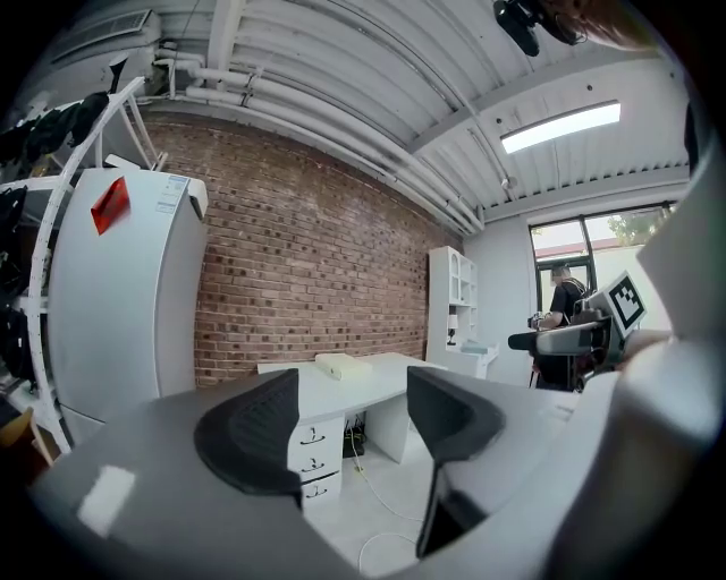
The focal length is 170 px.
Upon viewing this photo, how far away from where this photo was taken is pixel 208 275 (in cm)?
83.8

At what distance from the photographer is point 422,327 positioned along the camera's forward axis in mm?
1986

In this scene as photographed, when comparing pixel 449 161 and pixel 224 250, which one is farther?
pixel 449 161

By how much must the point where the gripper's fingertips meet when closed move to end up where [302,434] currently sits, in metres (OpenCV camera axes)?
(-0.246, 0.574, 0.461)

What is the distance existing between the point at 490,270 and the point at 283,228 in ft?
10.41

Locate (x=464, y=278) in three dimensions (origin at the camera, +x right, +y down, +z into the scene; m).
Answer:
(1.468, -0.116, 2.161)

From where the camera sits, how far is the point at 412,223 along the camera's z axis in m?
2.04

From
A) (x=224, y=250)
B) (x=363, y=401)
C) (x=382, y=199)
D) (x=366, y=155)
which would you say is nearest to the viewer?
(x=363, y=401)

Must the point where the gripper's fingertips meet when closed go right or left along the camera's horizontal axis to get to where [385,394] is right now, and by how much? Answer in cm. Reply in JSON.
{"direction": "right", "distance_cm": 12.2}

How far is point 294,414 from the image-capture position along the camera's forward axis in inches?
3.51

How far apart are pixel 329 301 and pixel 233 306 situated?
672mm

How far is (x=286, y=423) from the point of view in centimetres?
7.9

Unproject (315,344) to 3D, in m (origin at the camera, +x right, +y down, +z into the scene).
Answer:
(-0.317, 0.435, 1.212)

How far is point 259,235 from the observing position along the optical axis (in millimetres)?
1034

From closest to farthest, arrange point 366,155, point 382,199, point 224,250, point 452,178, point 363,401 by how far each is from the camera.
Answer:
point 363,401, point 224,250, point 366,155, point 382,199, point 452,178

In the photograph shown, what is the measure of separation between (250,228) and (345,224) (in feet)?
2.51

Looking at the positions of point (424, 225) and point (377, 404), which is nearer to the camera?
point (377, 404)

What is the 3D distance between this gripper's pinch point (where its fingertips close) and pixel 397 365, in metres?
1.29

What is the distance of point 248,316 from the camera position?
0.97 m

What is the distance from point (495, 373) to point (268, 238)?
3.47m

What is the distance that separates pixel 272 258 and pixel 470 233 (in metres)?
3.33

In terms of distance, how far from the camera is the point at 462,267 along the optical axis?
2.18m

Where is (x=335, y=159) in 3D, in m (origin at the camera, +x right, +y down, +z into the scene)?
(-0.230, -1.245, 1.439)

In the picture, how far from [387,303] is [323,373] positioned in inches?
36.20

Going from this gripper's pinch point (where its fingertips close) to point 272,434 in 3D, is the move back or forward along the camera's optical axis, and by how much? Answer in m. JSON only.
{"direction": "back", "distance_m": 0.044}

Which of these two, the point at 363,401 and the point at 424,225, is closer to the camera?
the point at 363,401

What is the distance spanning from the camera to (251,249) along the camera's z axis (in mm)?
1000
